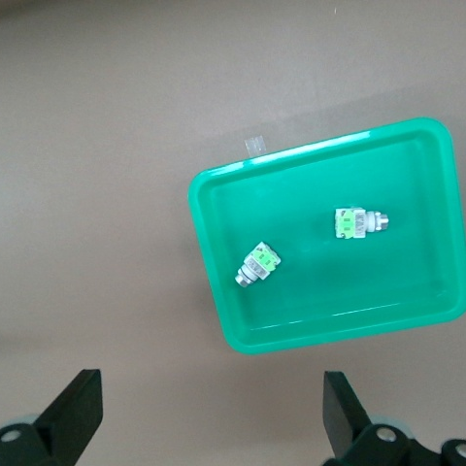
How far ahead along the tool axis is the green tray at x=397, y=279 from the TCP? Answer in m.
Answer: Depth-wise, along the approach, the green tray lies in front of the fingers by 0.354 meters.
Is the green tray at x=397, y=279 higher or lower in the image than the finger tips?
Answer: The green tray at x=397, y=279 is higher in the image.
